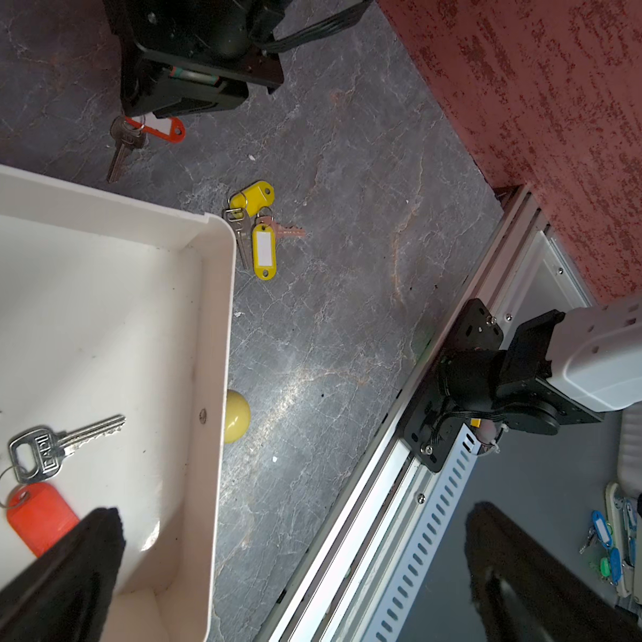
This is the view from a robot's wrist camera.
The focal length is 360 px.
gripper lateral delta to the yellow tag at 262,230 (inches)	left: 1
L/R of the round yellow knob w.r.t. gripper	left
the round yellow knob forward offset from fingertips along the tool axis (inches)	4
